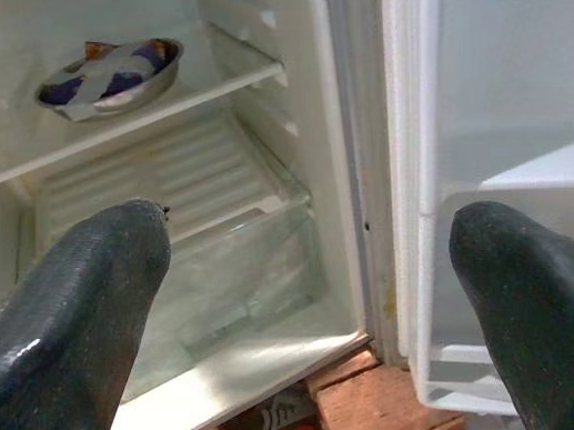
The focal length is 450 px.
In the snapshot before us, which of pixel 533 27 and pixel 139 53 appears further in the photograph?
pixel 139 53

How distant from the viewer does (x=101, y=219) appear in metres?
0.077

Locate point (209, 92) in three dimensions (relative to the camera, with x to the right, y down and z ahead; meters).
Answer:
(-0.081, -0.125, 0.458)

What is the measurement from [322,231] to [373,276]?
0.098 m

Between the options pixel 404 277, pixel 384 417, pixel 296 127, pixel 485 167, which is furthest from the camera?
pixel 384 417

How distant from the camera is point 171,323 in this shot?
610mm

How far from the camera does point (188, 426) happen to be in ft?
2.026

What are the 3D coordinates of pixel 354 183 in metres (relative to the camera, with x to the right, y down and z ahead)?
(0.069, -0.032, 0.468)

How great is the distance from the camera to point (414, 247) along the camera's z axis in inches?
14.70

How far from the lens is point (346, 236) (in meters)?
0.535

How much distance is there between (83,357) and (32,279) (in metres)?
0.013

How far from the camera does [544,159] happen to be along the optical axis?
0.333 m

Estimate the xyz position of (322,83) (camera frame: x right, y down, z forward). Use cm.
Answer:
(3.2, -12.0, 41.1)

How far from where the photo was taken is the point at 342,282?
62.5 cm

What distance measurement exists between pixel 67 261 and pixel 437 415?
690mm

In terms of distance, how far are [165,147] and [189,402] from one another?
0.369 m

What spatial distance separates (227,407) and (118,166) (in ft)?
1.242

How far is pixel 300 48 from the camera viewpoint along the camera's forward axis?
416 mm

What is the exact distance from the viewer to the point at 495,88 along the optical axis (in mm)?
336

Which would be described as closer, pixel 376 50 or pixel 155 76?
pixel 376 50

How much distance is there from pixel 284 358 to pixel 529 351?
618 mm

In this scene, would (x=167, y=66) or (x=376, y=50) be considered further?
(x=167, y=66)

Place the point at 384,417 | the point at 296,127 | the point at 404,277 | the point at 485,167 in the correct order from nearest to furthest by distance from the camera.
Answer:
the point at 485,167, the point at 404,277, the point at 296,127, the point at 384,417
